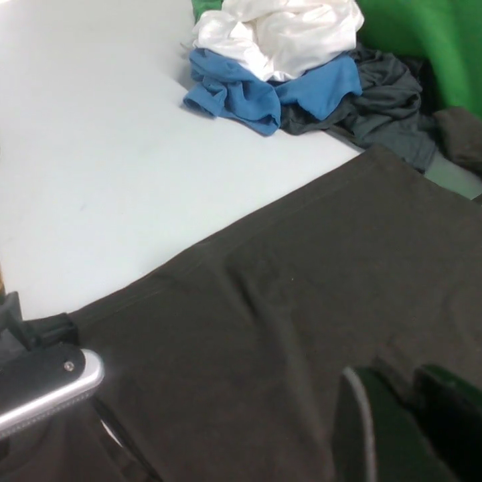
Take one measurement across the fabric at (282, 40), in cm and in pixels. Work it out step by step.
Actual size ≈ 22.0 cm
Opposite edges: (195, 40), (355, 40)
Size in pixels = 355 − 195 = 160 px
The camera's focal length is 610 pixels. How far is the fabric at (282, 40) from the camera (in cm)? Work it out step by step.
Depth = focal length × actual size ÷ size in pixels = 610 × 22.0 ÷ 160 = 83.9 cm
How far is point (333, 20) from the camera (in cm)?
80.9
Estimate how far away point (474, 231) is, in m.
0.68
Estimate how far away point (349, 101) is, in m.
0.81
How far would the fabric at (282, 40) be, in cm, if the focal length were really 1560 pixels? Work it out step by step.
Depth = focal length × actual size ÷ size in pixels = 1560 × 22.0 ÷ 160 = 214.5 cm
